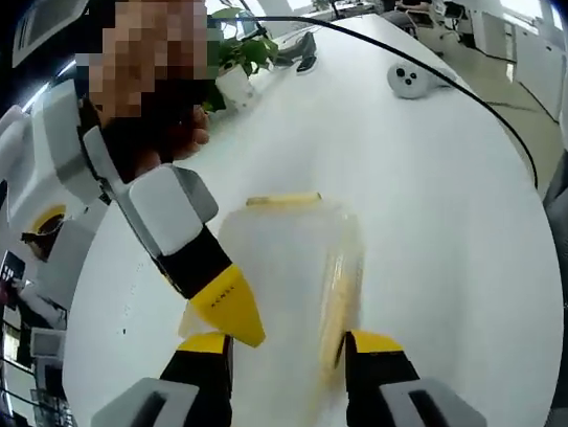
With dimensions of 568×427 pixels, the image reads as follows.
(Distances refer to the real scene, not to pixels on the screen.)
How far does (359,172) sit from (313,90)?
27.8cm

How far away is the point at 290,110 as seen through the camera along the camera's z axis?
0.401 metres

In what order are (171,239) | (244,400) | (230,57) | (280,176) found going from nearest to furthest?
1. (171,239)
2. (244,400)
3. (280,176)
4. (230,57)

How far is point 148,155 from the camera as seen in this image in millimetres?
77

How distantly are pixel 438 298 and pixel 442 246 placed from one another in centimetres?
4.8

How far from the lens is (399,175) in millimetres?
218

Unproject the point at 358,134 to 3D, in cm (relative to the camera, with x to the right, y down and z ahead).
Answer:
(10.1, -11.1, 28.2)

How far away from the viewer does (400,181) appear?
0.213 m

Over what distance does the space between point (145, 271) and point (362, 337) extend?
370 mm

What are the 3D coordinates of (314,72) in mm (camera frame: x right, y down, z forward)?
(71, -365, 486)

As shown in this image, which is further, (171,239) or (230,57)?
(230,57)

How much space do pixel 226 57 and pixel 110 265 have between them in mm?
578

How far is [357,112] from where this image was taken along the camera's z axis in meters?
0.313

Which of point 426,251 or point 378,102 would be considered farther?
point 378,102

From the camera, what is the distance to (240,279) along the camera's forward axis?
0.080 m

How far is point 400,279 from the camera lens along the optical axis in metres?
0.162

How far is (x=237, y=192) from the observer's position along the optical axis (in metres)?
0.318
